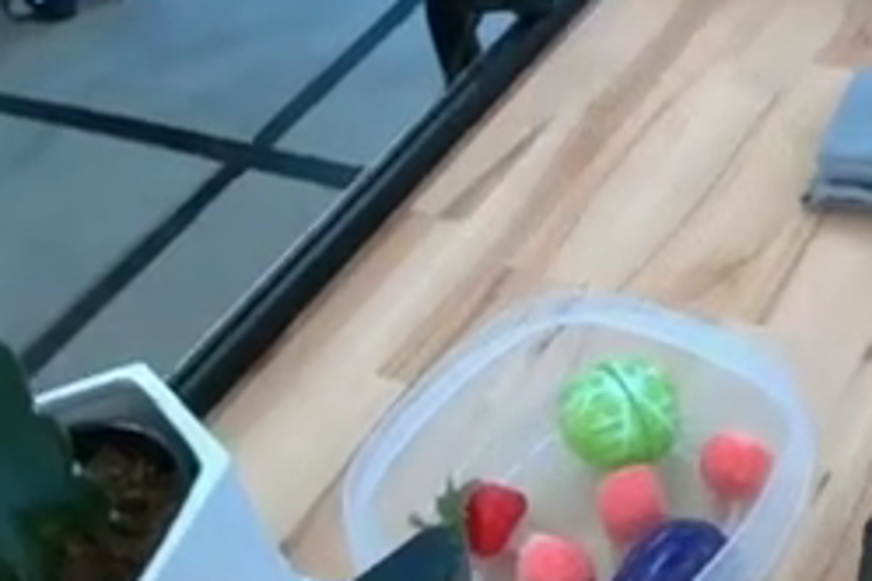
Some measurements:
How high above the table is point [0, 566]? Its height is 6.2 inches.
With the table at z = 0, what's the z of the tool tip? The drop is 11.7 inches.
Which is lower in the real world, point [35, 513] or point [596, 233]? Point [596, 233] is lower.
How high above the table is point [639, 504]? It's 1.1 inches up.
